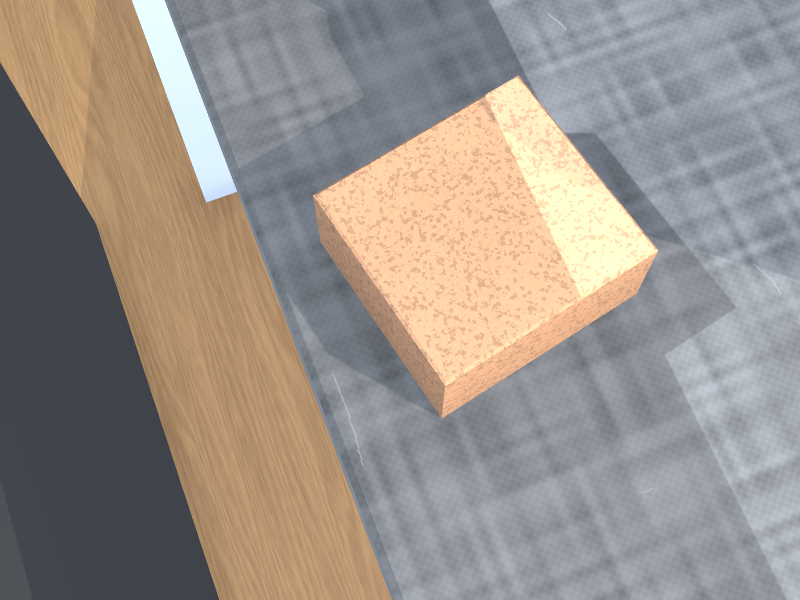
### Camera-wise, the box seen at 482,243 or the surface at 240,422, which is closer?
the box seen at 482,243

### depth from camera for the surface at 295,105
34.2 centimetres

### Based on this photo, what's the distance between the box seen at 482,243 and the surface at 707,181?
8.1 centimetres

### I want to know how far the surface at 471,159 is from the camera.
30.0 centimetres

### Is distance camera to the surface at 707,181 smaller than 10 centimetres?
no

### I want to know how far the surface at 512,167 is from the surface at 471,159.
1.1 centimetres

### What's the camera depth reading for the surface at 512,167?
29.9 centimetres

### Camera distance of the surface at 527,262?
28.9 centimetres

